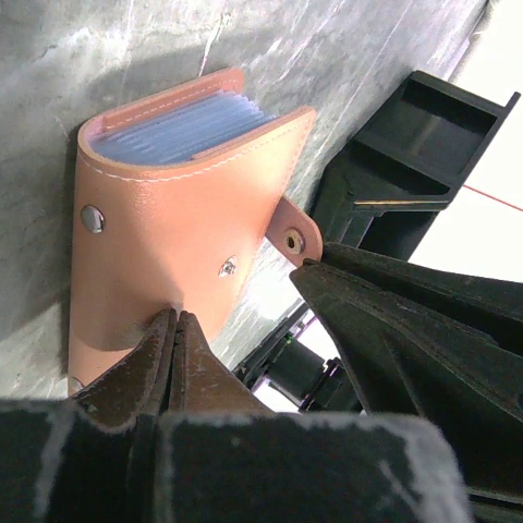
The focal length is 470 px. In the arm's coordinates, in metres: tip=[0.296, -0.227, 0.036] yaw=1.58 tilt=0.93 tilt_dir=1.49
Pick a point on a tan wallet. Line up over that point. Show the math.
Tan wallet: pixel (174, 220)
Going straight down, the gripper lands at: (114, 275)
Error right in the image ≈ 0.002 m
Error up in the image ≈ 0.045 m
Image right, in the arm's axes = (cos(yaw), sin(yaw)) = (cos(1.58), sin(1.58)) = (-0.009, 1.000)
Image up, in the arm's axes = (-sin(yaw), cos(yaw)) = (-1.000, -0.009)
Move = error right · image right + error up · image up = 0.002 · (-0.009, 1.000) + 0.045 · (-1.000, -0.009) = (-0.045, 0.002) m
Goal = tip + move = (0.296, -0.227) + (-0.045, 0.002) = (0.251, -0.225) m
Distance to move = √((-0.045)² + 0.002²) = 0.045 m
Lined up before the move (within 0.02 m)? 0.045 ≥ 0.02, so no
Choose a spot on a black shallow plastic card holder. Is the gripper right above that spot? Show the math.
Black shallow plastic card holder: pixel (397, 173)
Going straight down, the gripper lands at: (114, 275)
Error right in the image ≈ 0.206 m
Error up in the image ≈ -0.085 m, after correcting for the viewing angle (in raw pixels, the point is above the landing spot)
Image right, in the arm's axes = (cos(yaw), sin(yaw)) = (cos(1.58), sin(1.58)) = (-0.009, 1.000)
Image up, in the arm's axes = (-sin(yaw), cos(yaw)) = (-1.000, -0.009)
Move = error right · image right + error up · image up = 0.206 · (-0.009, 1.000) + (-0.085) · (-1.000, -0.009) = (0.083, 0.207) m
Goal = tip + move = (0.296, -0.227) + (0.083, 0.207) = (0.379, -0.020) m
Distance to move = √(0.083² + 0.207²) = 0.223 m
Lined up (within 0.02 m)? 0.223 ≥ 0.02, so no
